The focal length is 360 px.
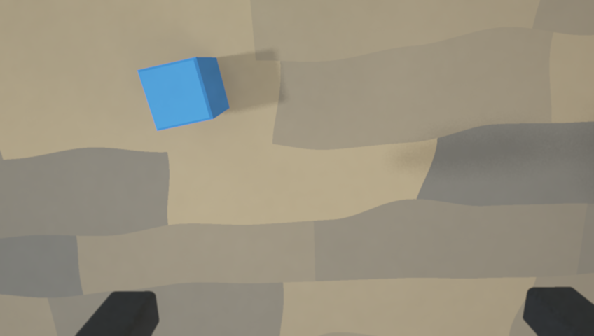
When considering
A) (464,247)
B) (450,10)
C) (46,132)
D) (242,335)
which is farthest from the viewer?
(242,335)

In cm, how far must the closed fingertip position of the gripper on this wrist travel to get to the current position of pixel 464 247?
18.0

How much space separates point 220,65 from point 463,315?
0.812 ft

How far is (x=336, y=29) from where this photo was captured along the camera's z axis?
21.1 centimetres

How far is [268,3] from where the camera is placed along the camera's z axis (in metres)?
0.207

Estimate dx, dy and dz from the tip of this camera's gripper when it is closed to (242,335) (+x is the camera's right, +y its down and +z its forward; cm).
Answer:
(-5.4, 8.9, 17.0)

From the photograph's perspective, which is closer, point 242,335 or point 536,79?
point 536,79

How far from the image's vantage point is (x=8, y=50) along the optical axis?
21.6cm

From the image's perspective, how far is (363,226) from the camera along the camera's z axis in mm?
247

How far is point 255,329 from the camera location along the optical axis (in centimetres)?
27.3

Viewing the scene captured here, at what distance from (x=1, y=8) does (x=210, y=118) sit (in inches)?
5.84

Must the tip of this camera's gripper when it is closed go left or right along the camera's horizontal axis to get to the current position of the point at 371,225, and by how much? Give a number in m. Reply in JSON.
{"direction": "right", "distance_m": 0.039}

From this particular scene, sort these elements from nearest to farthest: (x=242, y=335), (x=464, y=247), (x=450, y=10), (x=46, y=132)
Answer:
(x=450, y=10) → (x=46, y=132) → (x=464, y=247) → (x=242, y=335)

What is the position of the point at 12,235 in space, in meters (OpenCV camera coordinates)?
(-0.200, 0.047, 0.252)

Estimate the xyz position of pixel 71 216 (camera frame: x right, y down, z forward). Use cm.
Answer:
(-15.6, 3.4, 24.8)

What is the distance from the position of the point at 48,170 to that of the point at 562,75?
13.03 inches

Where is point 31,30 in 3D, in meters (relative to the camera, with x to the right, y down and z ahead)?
(-0.157, -0.082, 0.213)

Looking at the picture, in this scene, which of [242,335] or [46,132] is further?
[242,335]

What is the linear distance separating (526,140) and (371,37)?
0.395 ft

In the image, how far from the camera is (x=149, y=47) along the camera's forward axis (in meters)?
0.215

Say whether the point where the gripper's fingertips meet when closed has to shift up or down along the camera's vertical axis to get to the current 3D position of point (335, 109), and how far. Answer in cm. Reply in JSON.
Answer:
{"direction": "up", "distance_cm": 7.7}

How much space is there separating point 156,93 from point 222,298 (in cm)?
16.0

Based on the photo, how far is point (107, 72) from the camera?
219mm

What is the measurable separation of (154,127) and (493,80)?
0.213m

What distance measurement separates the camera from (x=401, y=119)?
0.740ft

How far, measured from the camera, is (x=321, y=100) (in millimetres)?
223
